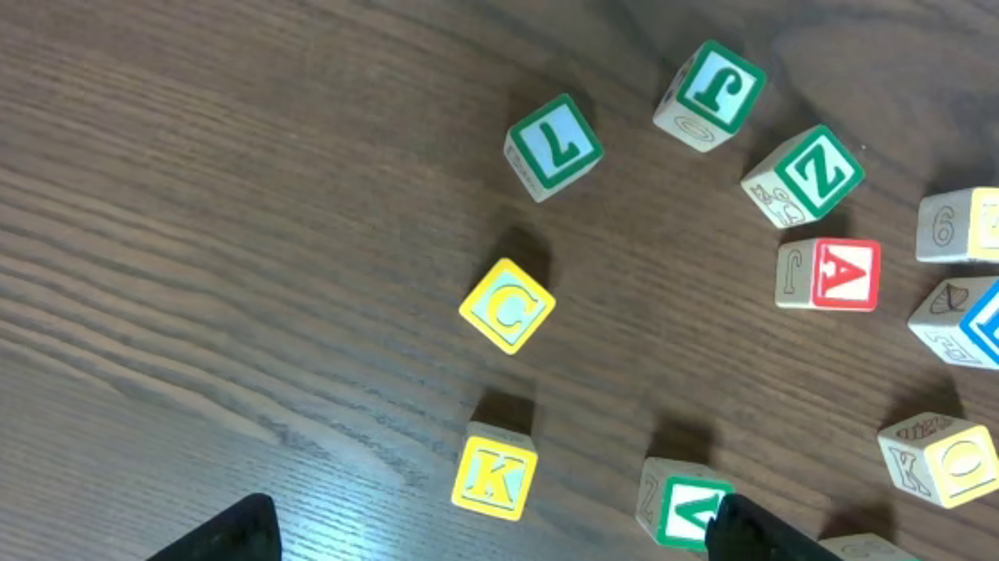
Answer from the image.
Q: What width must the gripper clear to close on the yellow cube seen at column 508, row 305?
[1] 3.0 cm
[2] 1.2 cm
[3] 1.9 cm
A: [1]
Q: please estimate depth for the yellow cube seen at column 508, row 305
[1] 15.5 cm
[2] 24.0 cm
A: [2]
